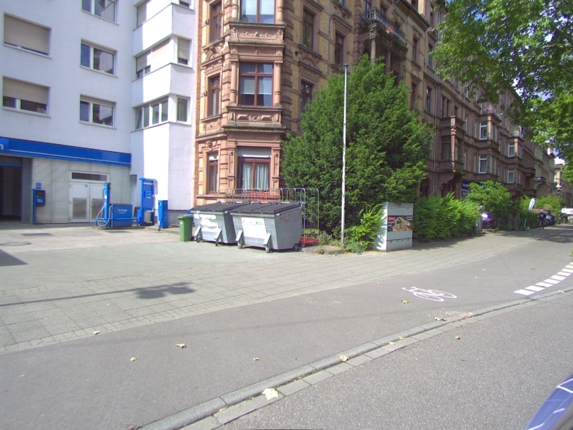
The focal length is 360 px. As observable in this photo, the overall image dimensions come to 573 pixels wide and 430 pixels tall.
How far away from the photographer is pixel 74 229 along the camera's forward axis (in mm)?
15988

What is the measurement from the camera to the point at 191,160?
18.2 m

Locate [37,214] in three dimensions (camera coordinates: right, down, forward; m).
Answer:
(-12.27, -0.05, 17.36)

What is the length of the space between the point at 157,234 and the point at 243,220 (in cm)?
589

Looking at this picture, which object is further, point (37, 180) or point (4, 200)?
point (4, 200)

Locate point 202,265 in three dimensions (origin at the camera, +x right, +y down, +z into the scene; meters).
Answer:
(-1.81, 1.05, 7.65)

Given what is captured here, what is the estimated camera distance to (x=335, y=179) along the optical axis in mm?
11378

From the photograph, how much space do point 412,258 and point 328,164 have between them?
3.67 meters

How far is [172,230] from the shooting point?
16.0 m

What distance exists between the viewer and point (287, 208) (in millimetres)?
10515

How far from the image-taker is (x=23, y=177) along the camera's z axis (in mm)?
17242

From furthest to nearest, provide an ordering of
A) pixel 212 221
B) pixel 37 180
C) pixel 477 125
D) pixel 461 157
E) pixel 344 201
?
pixel 477 125, pixel 461 157, pixel 37 180, pixel 212 221, pixel 344 201

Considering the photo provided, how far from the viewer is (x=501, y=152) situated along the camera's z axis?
161ft

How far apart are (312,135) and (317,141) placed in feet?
2.84

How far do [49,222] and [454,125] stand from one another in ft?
100

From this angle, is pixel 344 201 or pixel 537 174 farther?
pixel 537 174

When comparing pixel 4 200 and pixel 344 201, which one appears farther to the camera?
pixel 4 200

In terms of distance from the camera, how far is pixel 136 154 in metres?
20.0

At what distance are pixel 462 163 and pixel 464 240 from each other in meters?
18.5

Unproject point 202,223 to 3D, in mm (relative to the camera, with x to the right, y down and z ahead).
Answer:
(-2968, 276, 12534)

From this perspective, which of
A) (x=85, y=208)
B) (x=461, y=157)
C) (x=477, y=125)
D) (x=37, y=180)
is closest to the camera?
(x=37, y=180)

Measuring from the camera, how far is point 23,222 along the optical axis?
56.7 ft

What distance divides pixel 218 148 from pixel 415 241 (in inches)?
386
